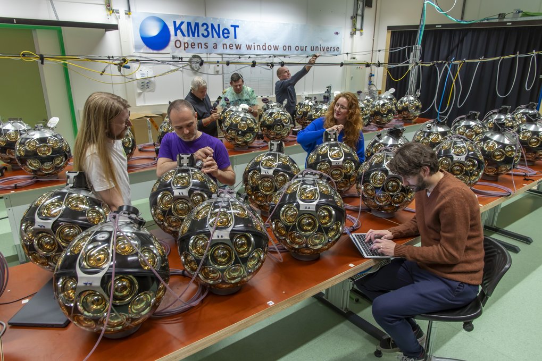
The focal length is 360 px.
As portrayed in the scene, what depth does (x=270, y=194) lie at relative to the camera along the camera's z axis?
2.18 metres

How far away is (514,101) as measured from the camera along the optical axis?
8328 mm

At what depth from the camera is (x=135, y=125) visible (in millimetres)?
5559

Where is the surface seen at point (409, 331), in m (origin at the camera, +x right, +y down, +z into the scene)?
(0.72, 0.78, 1.86)

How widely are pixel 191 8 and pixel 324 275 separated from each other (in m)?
6.75

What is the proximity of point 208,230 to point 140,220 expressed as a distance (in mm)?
252

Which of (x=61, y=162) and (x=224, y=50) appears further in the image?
(x=224, y=50)

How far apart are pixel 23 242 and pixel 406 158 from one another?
1.80m

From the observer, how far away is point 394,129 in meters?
2.72

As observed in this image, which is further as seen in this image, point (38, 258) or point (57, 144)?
point (57, 144)

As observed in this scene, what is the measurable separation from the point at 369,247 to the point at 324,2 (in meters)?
8.75

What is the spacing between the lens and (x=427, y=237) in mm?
1926

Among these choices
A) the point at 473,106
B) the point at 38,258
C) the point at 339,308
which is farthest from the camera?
the point at 473,106

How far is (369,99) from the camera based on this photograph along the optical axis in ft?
18.2

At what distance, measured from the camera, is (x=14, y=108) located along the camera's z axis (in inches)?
238

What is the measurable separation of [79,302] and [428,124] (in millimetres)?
3488

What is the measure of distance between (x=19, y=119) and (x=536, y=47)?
30.4ft

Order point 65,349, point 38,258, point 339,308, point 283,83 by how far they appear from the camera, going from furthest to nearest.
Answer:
point 283,83
point 339,308
point 38,258
point 65,349

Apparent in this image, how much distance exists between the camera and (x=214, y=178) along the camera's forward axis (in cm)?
244

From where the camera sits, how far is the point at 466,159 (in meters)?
2.62

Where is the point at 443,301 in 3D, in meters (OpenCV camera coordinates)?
(0.87, 0.61, 1.81)

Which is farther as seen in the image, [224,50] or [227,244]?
[224,50]

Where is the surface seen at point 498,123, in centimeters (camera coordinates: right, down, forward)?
(208, -53, 329)
